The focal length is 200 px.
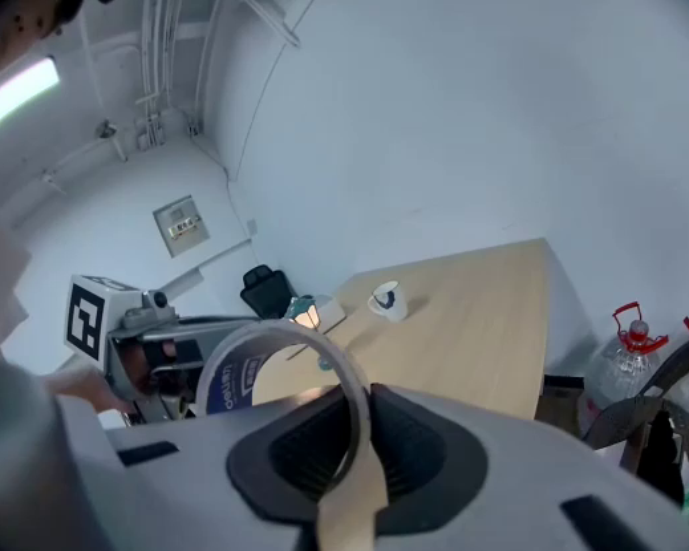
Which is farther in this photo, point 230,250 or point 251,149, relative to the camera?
point 230,250

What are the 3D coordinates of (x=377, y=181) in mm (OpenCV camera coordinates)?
(145, -429, 856)

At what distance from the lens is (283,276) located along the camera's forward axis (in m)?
2.221

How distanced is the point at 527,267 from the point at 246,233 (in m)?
2.523

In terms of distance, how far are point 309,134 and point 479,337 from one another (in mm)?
1217

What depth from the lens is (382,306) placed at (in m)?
0.509

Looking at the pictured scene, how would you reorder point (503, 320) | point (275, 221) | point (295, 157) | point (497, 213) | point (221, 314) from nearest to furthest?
point (503, 320) < point (497, 213) < point (295, 157) < point (275, 221) < point (221, 314)

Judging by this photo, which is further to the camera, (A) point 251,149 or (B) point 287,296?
(B) point 287,296

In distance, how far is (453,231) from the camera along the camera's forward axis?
71.2 centimetres

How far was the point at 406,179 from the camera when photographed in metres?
0.752

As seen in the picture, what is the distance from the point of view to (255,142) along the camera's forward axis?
1.408 metres

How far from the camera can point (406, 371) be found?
34.1cm

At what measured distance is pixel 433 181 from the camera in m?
0.677

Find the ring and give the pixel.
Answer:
(229, 381)

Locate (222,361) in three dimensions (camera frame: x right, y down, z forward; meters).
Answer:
(-0.071, 0.048, 0.100)

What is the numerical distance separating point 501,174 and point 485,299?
42.7 centimetres

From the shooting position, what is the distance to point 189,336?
0.438 feet

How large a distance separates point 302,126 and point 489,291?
4.018 feet
